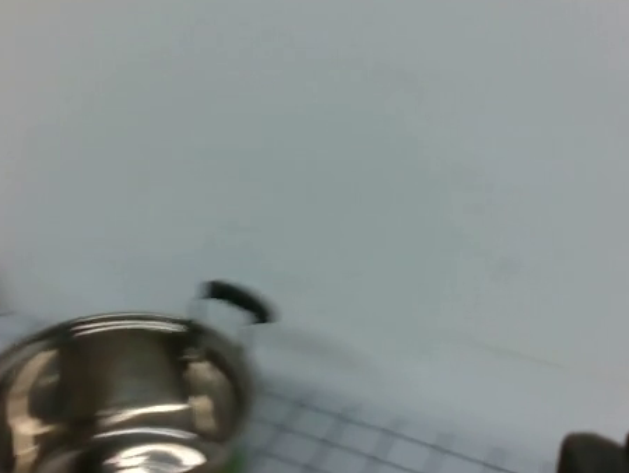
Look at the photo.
### How long would a straight line from the point at 491,288 to the point at 91,358 be (millimeters)?
360 mm

### Which sits further from the lens, the point at 557,251 or the point at 101,265?
the point at 101,265

### I want to know how far the pot seen at 111,438 is from the camera. In millimeters, please.
752 mm

### please estimate depth for the point at 260,220
In millimeters, please.
827 mm

